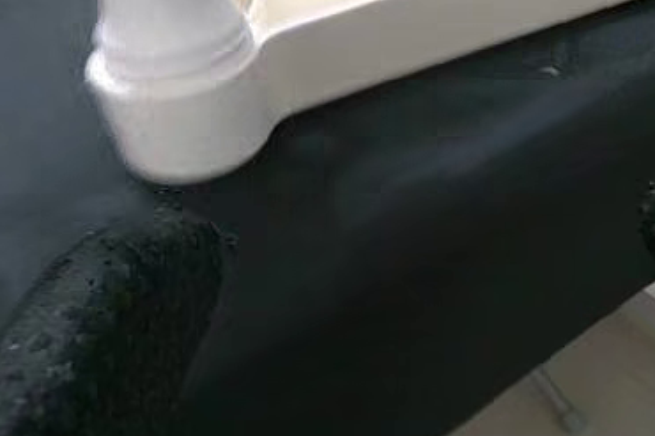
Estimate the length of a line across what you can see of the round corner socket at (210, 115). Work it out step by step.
Real size ≈ 5.6 cm
Opposite edges: (105, 117), (281, 115)
Size in pixels = √((281 - 105)² + (117 - 115)²) = 176 px
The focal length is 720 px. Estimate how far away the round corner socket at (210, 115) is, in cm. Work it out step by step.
Distance = focal length · real size / size in pixels = 720 · 5.6 / 176 = 22.9 cm
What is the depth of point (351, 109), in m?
0.252
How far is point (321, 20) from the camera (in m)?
0.230
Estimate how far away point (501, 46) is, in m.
0.278
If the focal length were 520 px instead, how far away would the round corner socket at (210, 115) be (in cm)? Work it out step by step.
Distance = focal length · real size / size in pixels = 520 · 5.6 / 176 = 16.5 cm
